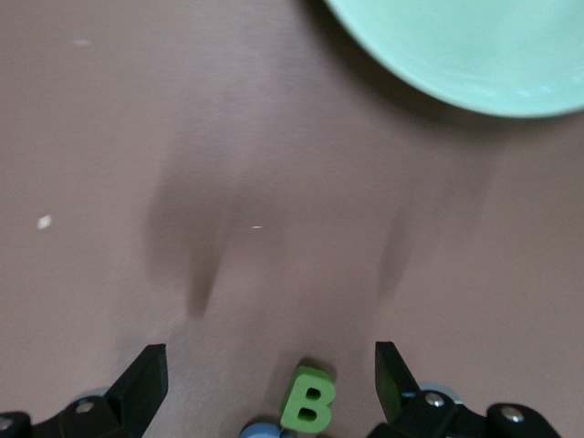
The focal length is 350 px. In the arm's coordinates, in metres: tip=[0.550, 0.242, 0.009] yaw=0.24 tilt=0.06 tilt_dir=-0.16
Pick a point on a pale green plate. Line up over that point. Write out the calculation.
Pale green plate: at (491, 57)
Where the gripper would land: (270, 333)
Error right in the image ≈ 0.106 m
Error up in the image ≈ 0.133 m
Image right, in the arm's axes = (cos(yaw), sin(yaw)) = (cos(0.24), sin(0.24)) = (0.971, 0.238)
Image up, in the arm's axes = (-sin(yaw), cos(yaw)) = (-0.238, 0.971)
Move = error right × image right + error up × image up = 0.106 × (0.971, 0.238) + 0.133 × (-0.238, 0.971) = (0.071, 0.154) m
Target = tip + move = (0.550, 0.242) + (0.071, 0.154) = (0.621, 0.396) m
Distance to move = √(0.071² + 0.154²) = 0.170 m
Lined up before the move (within 0.02 m)? 0.170 ≥ 0.02, so no
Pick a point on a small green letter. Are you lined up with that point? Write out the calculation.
Small green letter: at (307, 414)
Where the gripper would land: (270, 333)
Error right in the image ≈ 0.018 m
Error up in the image ≈ -0.048 m
Image right, in the arm's axes = (cos(yaw), sin(yaw)) = (cos(0.24), sin(0.24)) = (0.971, 0.238)
Image up, in the arm's axes = (-sin(yaw), cos(yaw)) = (-0.238, 0.971)
Move = error right × image right + error up × image up = 0.018 × (0.971, 0.238) + (-0.048) × (-0.238, 0.971) = (0.029, -0.042) m
Target = tip + move = (0.550, 0.242) + (0.029, -0.042) = (0.579, 0.200) m
Distance to move = √(0.029² + (-0.042)²) = 0.051 m
Lined up (within 0.02 m)? 0.051 ≥ 0.02, so no
